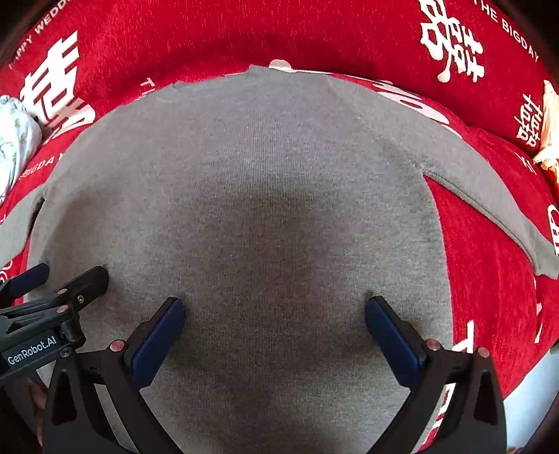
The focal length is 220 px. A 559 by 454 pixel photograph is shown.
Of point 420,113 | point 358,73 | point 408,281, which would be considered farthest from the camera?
point 358,73

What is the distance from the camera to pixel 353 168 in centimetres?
14.4

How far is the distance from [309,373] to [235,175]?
132 millimetres

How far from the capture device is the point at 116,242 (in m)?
0.127

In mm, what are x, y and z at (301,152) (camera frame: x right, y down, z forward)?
(20, -65, 153)

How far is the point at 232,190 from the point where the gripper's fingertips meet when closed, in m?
0.075

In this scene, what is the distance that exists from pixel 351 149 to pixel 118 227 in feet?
0.625

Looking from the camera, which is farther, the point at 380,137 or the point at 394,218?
the point at 380,137

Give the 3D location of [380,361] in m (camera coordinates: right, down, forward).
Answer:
(0.058, 0.068, 0.094)

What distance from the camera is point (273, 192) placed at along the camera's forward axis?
137mm

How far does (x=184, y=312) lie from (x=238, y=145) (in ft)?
0.422

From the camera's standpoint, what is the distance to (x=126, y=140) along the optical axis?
0.183 meters

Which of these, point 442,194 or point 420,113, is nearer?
point 442,194

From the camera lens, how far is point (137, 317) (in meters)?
0.106

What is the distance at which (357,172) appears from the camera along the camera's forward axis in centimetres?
14.3

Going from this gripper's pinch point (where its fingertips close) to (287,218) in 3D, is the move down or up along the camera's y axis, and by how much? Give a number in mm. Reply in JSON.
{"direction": "up", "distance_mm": 48}

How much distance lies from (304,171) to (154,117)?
7.89 inches

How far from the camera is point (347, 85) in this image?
21.4cm

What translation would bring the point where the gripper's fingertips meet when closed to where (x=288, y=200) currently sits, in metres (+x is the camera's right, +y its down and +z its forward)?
(0.008, -0.060, 0.005)

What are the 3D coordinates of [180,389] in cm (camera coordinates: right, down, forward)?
(-5.2, 8.5, 9.0)

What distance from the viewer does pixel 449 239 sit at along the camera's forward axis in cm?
12.5

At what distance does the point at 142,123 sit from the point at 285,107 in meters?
0.171

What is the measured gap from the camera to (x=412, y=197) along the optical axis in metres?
0.129

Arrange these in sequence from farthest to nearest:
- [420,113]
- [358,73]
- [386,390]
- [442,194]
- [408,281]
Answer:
[358,73] > [420,113] > [442,194] > [408,281] > [386,390]

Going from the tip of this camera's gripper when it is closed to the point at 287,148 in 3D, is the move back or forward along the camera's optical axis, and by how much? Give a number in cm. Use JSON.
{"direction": "forward", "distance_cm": 2.6}

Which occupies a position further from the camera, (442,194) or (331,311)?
(442,194)

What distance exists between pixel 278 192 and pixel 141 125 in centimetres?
20.2
